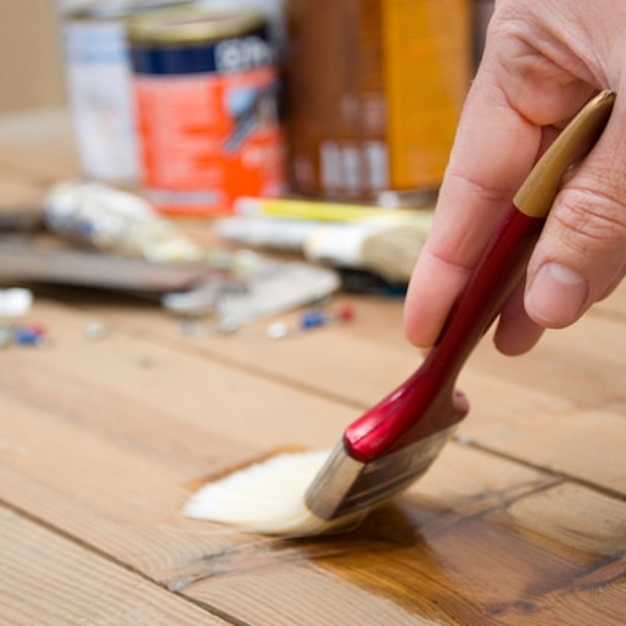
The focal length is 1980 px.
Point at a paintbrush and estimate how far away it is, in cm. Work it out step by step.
Pixel: (419, 398)
Edge pixels: (278, 533), (611, 95)
Size in the image = √((611 - 278)² + (533 - 95)²) = 550 px
Physical size ≈ 18.0 cm
Distance from the camera = focal length × physical size / size in the image = 1980 × 18.0 / 550 = 64.8 cm
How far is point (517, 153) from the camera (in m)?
0.63
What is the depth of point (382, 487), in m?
0.66
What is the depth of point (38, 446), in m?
0.77
